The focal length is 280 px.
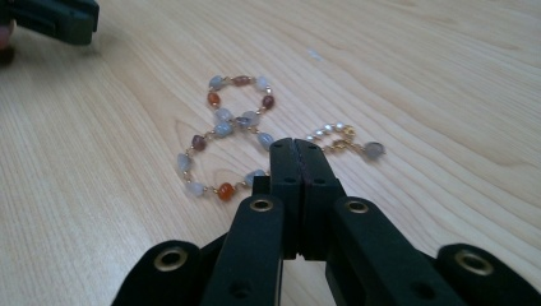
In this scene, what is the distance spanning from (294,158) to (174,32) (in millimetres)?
189

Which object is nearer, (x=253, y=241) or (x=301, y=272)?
(x=253, y=241)

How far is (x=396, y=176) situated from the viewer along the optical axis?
146 millimetres

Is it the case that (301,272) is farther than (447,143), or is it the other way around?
(447,143)

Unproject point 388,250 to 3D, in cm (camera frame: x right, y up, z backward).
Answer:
(2.5, -2.0, -5.7)

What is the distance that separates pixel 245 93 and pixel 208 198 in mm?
77

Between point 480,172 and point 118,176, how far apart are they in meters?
0.195

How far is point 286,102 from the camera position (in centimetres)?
17.9

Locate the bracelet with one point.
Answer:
(231,135)

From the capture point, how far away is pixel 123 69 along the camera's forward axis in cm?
20.3

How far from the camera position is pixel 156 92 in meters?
0.189

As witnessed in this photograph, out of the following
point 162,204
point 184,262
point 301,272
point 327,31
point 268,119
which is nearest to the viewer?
point 184,262

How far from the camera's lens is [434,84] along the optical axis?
18.3cm

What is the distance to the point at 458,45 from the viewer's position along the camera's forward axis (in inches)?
8.10

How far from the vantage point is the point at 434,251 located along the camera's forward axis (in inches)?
4.85

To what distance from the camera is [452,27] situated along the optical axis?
0.718 feet

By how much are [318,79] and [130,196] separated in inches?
5.39

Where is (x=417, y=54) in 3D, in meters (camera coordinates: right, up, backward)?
(0.109, 0.073, -0.202)
